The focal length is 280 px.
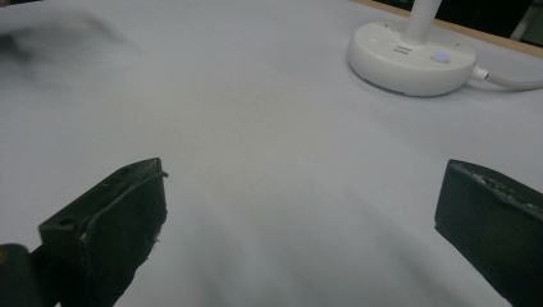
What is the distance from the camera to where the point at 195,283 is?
0.135 meters

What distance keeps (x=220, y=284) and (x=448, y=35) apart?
320 mm

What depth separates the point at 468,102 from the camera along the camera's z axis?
0.253m

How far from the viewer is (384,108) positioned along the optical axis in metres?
0.243

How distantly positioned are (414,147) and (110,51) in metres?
0.321

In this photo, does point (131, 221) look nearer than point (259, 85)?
Yes

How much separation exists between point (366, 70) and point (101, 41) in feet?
0.991

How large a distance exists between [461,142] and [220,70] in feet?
0.732

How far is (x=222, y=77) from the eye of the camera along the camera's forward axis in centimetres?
27.4

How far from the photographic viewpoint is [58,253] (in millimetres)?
48

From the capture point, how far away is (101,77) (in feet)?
0.885

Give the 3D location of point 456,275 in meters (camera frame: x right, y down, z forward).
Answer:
(0.094, 0.062, 0.140)

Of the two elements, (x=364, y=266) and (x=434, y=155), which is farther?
(x=434, y=155)

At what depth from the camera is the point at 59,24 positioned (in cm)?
35.5

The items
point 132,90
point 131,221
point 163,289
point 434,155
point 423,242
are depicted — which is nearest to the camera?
point 131,221

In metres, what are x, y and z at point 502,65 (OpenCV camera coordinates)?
(0.257, -0.097, 0.307)

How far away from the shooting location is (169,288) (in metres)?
0.133
